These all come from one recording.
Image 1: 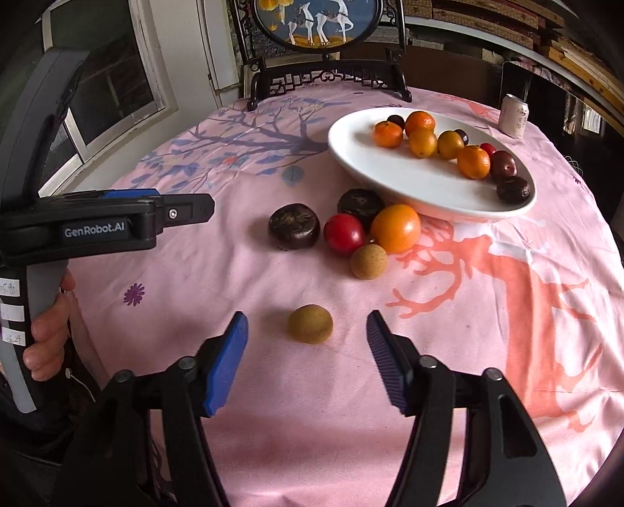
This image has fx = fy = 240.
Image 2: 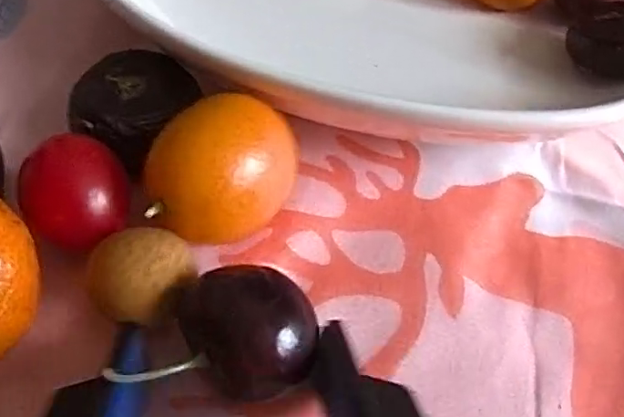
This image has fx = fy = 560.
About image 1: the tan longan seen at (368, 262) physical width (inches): 1.0
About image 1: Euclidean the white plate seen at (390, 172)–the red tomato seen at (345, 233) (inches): 4.7
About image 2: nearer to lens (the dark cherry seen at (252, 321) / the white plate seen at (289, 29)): dark cherry
